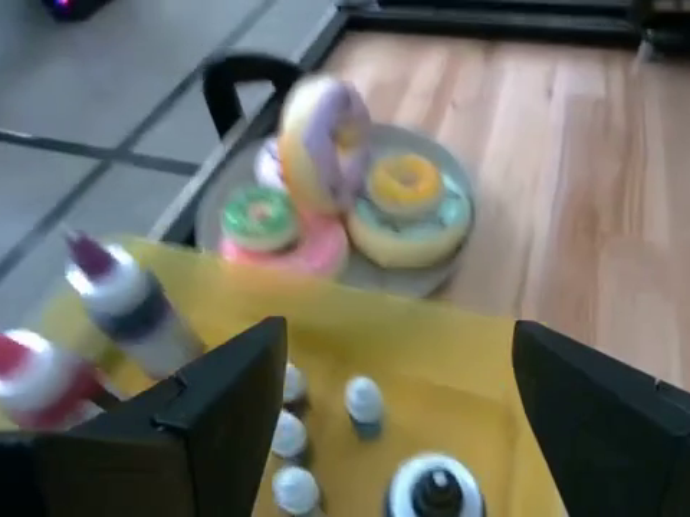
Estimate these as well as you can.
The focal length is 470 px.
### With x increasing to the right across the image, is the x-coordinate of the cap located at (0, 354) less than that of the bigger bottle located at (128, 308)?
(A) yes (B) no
A

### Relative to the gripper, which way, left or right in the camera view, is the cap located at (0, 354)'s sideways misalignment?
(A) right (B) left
B

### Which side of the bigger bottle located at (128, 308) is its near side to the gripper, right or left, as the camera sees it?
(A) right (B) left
A

